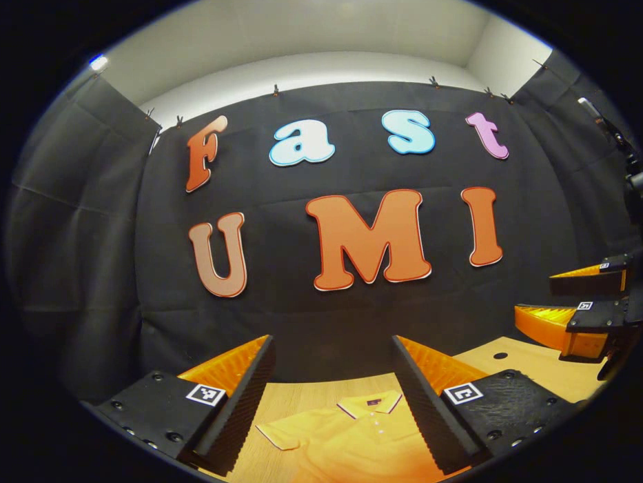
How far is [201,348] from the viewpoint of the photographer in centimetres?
67.9

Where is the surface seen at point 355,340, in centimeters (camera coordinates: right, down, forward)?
(11.1, 38.1, 67.3)

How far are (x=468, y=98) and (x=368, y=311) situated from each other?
127.9cm

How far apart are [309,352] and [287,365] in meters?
0.10

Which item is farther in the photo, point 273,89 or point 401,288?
point 273,89

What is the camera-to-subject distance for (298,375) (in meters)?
0.66

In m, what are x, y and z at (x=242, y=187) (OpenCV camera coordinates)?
(-0.287, -0.223, 0.744)

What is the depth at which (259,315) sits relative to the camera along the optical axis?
671 mm

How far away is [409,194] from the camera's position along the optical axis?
2.276 feet

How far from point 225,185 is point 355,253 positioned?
0.56 metres

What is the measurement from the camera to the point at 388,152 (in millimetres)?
726

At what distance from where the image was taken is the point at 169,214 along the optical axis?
75.8 cm

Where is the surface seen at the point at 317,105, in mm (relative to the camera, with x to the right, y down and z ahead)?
(-26, -663, 779)

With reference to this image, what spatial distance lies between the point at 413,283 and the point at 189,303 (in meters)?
0.81

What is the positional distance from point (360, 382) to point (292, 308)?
40.1 cm

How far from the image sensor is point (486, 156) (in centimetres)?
70.5

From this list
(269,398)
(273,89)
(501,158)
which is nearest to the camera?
(269,398)

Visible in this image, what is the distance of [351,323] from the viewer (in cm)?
67.5

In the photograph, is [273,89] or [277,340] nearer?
[277,340]

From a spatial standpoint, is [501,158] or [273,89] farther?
[273,89]

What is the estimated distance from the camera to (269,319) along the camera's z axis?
26.36 inches

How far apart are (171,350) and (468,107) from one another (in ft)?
6.17

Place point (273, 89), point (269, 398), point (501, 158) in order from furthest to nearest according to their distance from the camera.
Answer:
point (273, 89)
point (501, 158)
point (269, 398)
